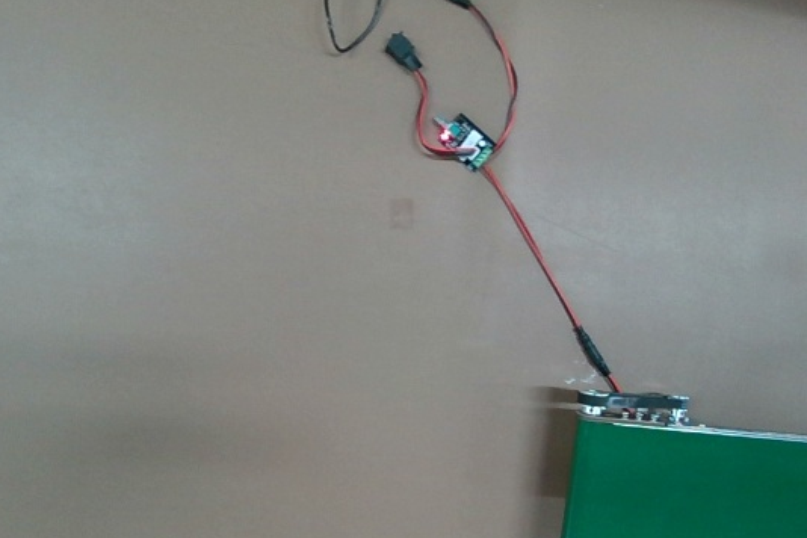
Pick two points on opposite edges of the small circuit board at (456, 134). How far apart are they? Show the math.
Physical span ≈ 6.5 cm
Edge pixels: (437, 118), (487, 160)
Span in pixels = √((487 - 437)² + (160 - 118)²) = 65 px
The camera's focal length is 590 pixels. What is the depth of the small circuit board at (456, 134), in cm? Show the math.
Distance = focal length × physical span / span in pixels = 590 × 6.5 / 65 = 59.0 cm
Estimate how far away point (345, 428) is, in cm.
60.4
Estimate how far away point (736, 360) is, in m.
0.623
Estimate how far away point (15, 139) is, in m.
0.557
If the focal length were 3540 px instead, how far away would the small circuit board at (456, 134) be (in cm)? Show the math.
Distance = focal length × physical span / span in pixels = 3540 × 6.5 / 65 = 354.0 cm
